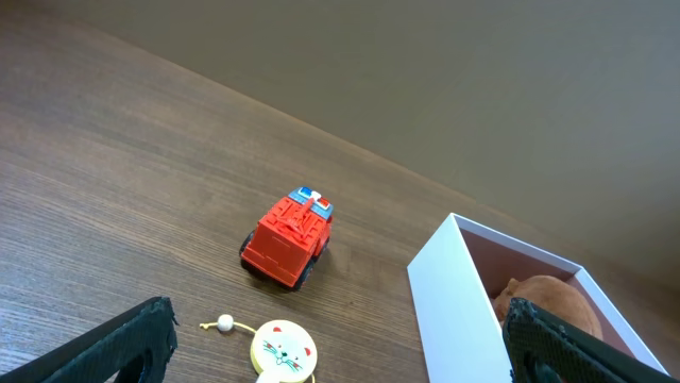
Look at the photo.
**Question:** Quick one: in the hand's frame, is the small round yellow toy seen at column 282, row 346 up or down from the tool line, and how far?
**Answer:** Down by 14.4 centimeters.

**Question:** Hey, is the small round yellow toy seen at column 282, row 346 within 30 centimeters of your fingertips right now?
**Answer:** Yes.

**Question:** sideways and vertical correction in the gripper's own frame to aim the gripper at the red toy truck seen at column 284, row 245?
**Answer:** Left by 4.4 centimeters, down by 8.4 centimeters.

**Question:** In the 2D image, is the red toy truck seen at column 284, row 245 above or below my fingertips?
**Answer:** Above.

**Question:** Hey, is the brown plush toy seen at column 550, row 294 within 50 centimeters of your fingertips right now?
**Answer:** Yes.

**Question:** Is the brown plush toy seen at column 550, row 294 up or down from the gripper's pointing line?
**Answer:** Down.

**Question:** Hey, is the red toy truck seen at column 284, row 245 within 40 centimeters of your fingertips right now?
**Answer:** Yes.

